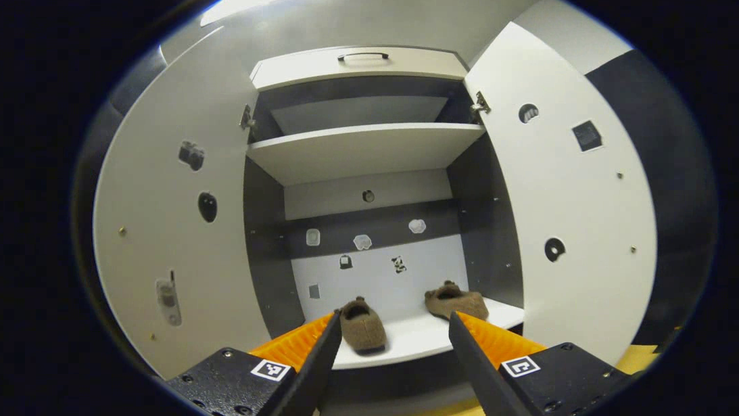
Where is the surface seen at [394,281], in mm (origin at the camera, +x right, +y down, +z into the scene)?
(64, 219, 539)

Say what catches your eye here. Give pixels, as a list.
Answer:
- dark handle [385,57]

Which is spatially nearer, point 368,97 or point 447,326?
point 447,326

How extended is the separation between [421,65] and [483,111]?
0.189 metres

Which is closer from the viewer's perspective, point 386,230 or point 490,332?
point 490,332

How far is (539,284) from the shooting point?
0.252 meters

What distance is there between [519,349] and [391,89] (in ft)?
1.777

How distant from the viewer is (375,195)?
579 millimetres

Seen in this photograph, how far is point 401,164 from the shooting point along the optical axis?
0.533 m

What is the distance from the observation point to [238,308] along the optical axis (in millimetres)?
213

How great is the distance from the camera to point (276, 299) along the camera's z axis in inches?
14.75

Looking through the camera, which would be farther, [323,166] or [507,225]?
[323,166]

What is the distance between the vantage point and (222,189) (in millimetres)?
241

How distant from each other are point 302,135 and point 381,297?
1.560ft

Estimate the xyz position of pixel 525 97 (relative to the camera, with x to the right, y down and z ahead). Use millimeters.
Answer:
(234, -205, 228)

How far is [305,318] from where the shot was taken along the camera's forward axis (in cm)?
50.6

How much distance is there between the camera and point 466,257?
21.20 inches

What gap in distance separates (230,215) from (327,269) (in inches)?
13.36
